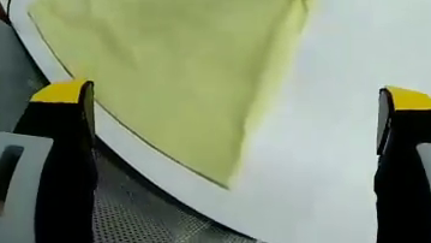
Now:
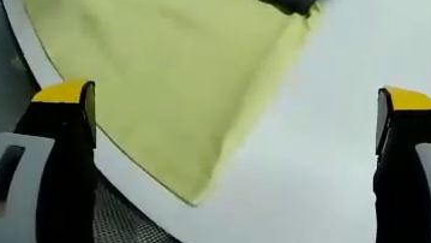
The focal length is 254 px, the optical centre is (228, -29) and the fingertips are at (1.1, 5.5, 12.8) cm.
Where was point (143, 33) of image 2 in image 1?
[154, 35]
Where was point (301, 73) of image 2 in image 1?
[306, 52]
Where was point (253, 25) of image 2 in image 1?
[255, 13]
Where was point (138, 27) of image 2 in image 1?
[149, 30]
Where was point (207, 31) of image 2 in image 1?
[213, 25]
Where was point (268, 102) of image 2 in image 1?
[279, 83]
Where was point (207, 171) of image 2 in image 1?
[234, 155]
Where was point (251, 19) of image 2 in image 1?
[252, 8]
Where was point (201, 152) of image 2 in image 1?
[225, 137]
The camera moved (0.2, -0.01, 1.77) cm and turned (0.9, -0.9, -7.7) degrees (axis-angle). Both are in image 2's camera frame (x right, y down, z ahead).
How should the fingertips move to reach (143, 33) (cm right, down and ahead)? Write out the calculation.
Match in image 1: (154, 35)
Lens distortion: small
With the camera's turn undone = (154, 35) rotated by (-0.9, 0.9, 7.7) degrees = (150, 29)
Parallax in x = 150 - 143 = 7 px, too small to triangulate
Estimated depth ≈ 24.2 cm
Right of the camera ≈ -8.6 cm
Down from the camera ≈ 6.3 cm
Offset = (right, down, depth) - fingertips = (-8.6, 6.3, 24.2) - (1.1, 5.5, 12.8) = (-9.7, 0.8, 11.4) cm
Between the fingers? no
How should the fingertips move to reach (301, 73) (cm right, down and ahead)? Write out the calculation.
Match in image 1: (306, 52)
Lens distortion: too large to triangulate
Estimated depth ≈ 20.8 cm
Right of the camera ≈ 6.6 cm
Down from the camera ≈ 9.2 cm
Offset = (right, down, depth) - fingertips = (6.6, 9.2, 20.8) - (1.1, 5.5, 12.8) = (5.5, 3.7, 8.0) cm
Between the fingers? no
